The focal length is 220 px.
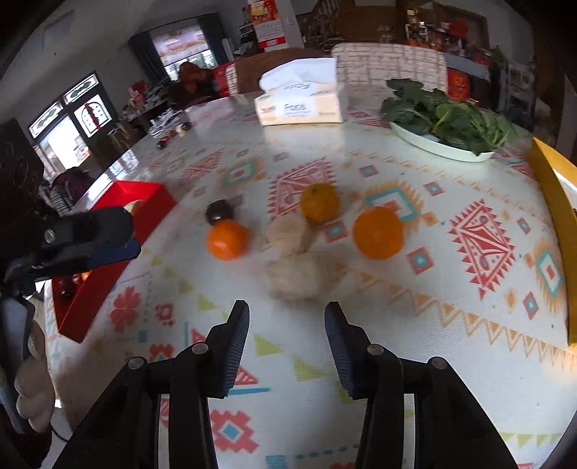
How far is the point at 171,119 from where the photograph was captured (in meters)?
0.702

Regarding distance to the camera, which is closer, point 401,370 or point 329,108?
point 401,370

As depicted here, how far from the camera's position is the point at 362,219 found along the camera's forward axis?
13.6cm

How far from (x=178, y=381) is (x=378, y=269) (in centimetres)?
13.6

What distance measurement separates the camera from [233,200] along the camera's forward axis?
0.759ft

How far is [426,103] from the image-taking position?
184mm

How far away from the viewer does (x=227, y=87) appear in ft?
7.105

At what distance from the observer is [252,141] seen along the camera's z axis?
12.42 inches

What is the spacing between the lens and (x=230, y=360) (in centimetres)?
7.5

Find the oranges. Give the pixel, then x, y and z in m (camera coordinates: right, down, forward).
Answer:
[228, 240], at (-0.043, -0.007, 0.166)

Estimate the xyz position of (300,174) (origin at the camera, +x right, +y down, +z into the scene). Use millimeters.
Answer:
(17, -81, 230)

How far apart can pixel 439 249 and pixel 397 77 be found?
724 mm

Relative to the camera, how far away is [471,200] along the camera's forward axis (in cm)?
15.4

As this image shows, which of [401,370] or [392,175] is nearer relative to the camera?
[401,370]

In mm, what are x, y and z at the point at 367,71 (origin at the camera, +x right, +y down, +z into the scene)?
(282, -605, 534)

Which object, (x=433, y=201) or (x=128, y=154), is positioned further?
(x=128, y=154)

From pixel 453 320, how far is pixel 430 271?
0.040 metres

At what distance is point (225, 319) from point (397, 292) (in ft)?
0.395
